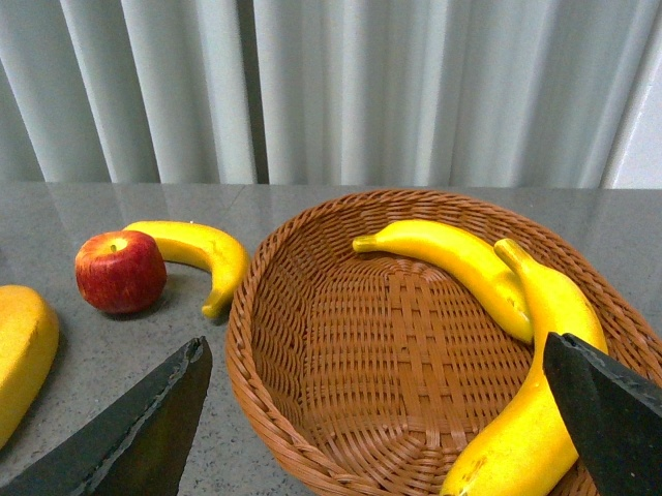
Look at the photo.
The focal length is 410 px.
**Question:** If the red apple drifted to the left in the image and the banana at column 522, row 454 didn't move, would the two get closer horizontally?
**Answer:** no

**Question:** To push the banana toward the red apple, should I put my hand on the left or right side of the banana, as seen from the camera?
**Answer:** right

**Question:** Leaving out the nearer of the banana and the red apple to the camera, is the red apple the one left?
**Answer:** yes

**Question:** In a Cartesian frame with y pointing up over the image, would subtracting the y of the banana from the y of the red apple give a negative or positive number?
**Answer:** positive

**Question:** With only the camera's flash lighting them and equally reflective surfaces, which should I tell someone will look dimmer, the red apple or the banana?
**Answer:** the red apple

